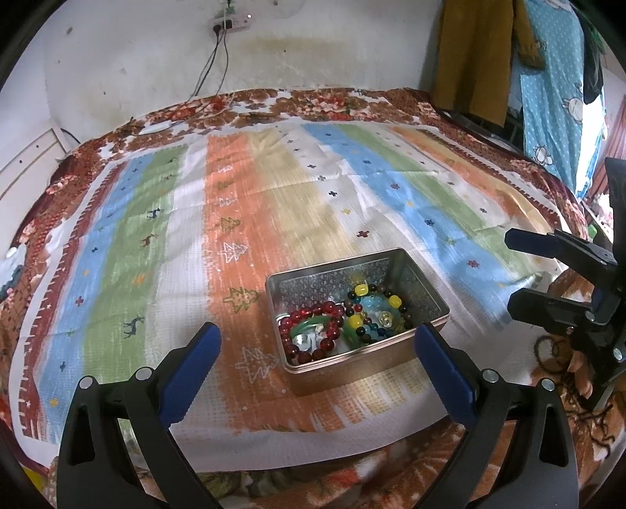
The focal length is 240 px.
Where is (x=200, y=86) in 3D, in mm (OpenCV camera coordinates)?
(-528, -778, 788)

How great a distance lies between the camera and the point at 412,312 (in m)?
0.23

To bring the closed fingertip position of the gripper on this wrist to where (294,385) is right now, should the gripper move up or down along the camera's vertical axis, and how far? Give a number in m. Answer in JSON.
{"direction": "down", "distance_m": 0.064}

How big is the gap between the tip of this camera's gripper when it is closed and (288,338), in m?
0.11

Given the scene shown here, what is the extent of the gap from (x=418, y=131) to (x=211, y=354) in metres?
1.08

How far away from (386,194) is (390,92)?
987 mm

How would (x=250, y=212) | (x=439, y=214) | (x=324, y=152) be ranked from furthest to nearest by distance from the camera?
(x=324, y=152) → (x=439, y=214) → (x=250, y=212)

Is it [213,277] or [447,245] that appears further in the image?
[447,245]

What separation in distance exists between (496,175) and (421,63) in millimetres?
972

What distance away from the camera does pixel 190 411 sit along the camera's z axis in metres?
0.16

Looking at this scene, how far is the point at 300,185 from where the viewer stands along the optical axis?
0.45 m

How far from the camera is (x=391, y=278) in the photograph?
0.842ft

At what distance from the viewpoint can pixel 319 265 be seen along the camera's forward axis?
219 millimetres

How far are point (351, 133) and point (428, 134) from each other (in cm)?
40.3

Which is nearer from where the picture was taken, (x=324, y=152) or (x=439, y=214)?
(x=439, y=214)

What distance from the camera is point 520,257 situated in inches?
13.35

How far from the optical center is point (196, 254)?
306 mm

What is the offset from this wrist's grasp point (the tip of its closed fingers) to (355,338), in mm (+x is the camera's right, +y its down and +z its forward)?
(38, 45, 98)

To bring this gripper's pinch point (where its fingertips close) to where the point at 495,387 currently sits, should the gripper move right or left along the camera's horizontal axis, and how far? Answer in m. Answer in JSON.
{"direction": "right", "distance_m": 0.059}

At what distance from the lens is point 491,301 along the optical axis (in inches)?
10.47

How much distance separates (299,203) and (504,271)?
0.38 metres

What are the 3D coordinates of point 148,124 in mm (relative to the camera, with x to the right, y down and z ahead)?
(-731, -578, 725)

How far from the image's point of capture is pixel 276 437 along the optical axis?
0.451 feet

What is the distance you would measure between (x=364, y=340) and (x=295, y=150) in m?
0.51

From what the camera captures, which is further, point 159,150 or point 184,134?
point 184,134

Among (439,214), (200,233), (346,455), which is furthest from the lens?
(439,214)

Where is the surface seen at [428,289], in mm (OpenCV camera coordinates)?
(102, 28, 204)
